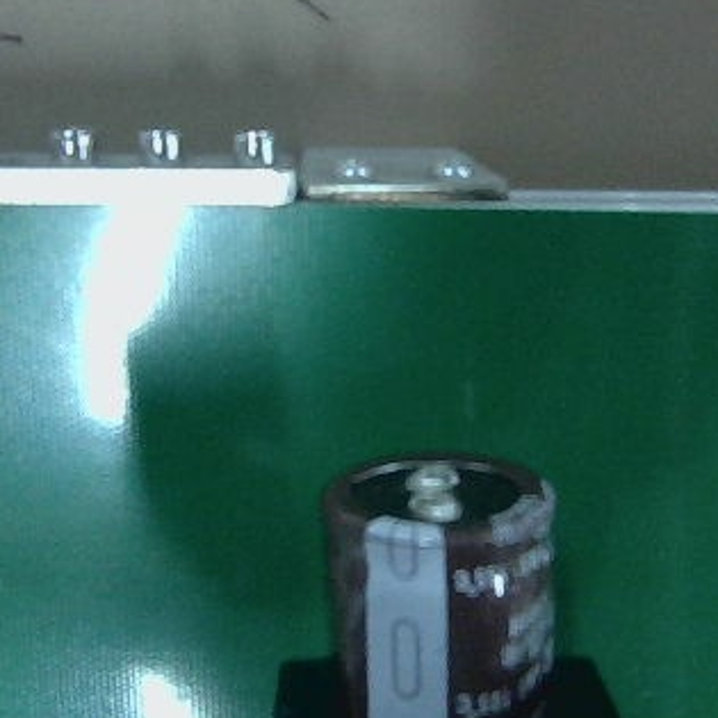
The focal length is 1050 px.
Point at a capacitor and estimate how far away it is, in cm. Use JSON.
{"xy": [441, 545], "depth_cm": 13.2}
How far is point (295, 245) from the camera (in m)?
0.165
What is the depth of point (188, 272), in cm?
16.5
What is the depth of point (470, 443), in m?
0.174
